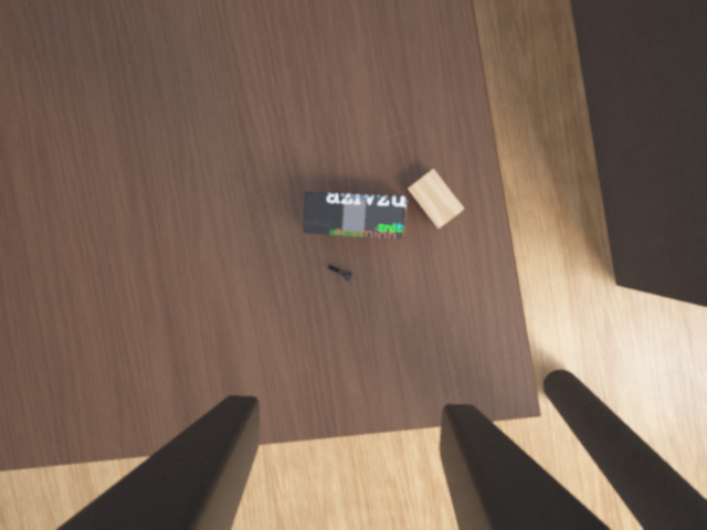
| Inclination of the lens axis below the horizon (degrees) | 80 |
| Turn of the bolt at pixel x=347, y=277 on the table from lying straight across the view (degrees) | 26 |
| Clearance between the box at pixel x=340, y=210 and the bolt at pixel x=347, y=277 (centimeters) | 2.8 |
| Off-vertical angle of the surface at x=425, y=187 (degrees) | 90 |
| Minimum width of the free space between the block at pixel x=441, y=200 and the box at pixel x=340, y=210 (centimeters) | 0.7 |
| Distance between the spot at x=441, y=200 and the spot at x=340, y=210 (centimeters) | 8.7 |
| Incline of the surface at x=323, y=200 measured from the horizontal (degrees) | 0 |
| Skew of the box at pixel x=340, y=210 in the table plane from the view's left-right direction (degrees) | 4 |
